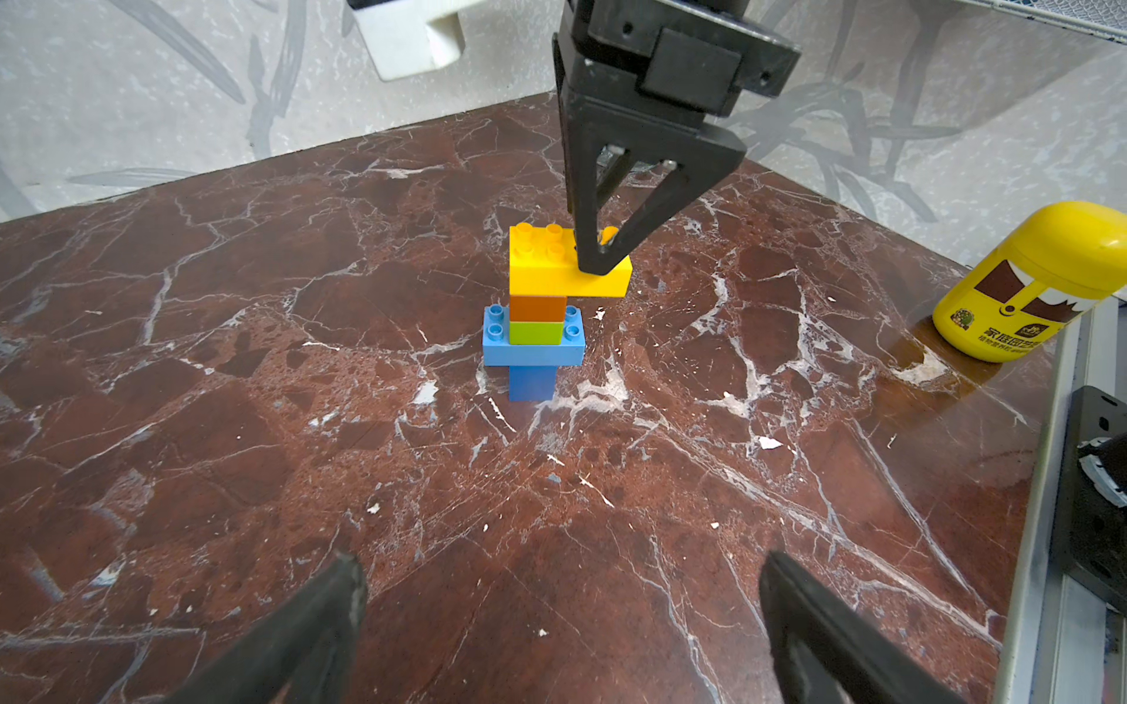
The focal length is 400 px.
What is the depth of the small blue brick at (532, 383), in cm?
27.6
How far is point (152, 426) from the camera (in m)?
0.243
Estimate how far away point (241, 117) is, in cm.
44.3
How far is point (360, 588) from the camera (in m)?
0.095
